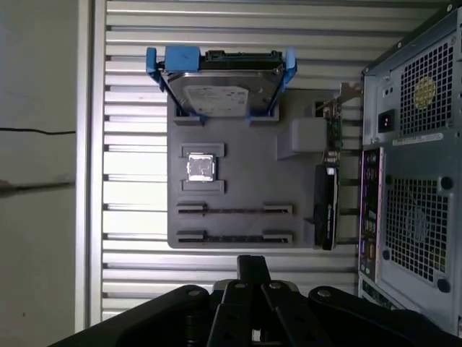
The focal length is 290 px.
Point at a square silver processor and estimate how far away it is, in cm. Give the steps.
Pixel: (201, 164)
Edges: (201, 153), (201, 181)
Size in pixels = 181 - 153 = 28 px
Physical size ≈ 3.5 cm
Distance from the camera = focal length · physical size / size in pixels = 290 · 3.5 / 28 = 36.2 cm
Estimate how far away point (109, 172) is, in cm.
37.8
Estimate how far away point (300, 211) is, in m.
0.371
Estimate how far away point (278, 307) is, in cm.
9.5
